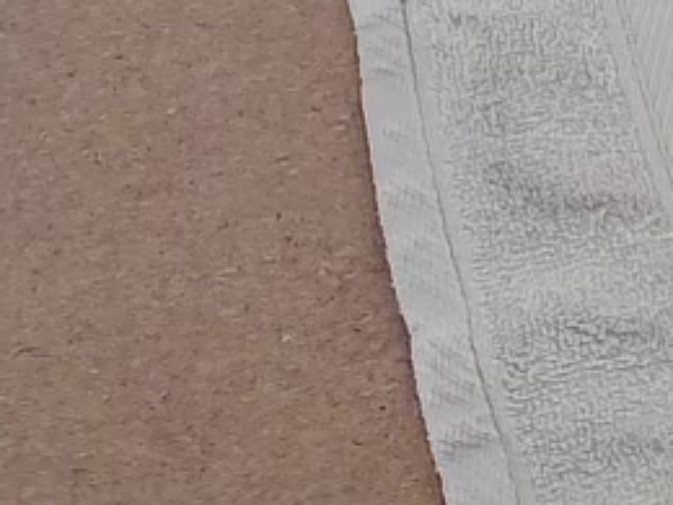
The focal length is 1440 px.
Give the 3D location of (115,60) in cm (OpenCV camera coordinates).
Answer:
(-4.9, -4.3, 31.6)

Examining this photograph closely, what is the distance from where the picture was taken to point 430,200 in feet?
0.999

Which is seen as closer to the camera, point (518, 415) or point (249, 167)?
point (518, 415)

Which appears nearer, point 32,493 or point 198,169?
point 32,493

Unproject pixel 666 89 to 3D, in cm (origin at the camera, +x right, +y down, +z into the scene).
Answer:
(7.5, -3.6, 31.7)

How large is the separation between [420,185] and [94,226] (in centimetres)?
7.0

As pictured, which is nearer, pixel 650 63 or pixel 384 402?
pixel 384 402

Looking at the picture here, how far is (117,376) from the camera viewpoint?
28.9 cm

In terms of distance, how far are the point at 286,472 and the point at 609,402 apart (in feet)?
0.222

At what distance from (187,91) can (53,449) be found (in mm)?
85

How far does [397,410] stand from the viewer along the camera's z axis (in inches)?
11.38

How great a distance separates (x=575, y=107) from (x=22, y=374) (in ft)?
0.439

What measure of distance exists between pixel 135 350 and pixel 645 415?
0.106 meters

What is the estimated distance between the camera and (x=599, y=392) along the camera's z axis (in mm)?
290

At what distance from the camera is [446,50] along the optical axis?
1.044ft

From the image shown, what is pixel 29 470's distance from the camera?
28.1 centimetres

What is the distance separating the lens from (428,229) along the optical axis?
0.990 feet

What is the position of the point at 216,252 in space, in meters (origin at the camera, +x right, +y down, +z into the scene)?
(-0.025, 0.000, 0.300)

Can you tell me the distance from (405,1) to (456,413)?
0.097 m

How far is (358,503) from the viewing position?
0.922ft

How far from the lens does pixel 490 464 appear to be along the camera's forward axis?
0.283 m
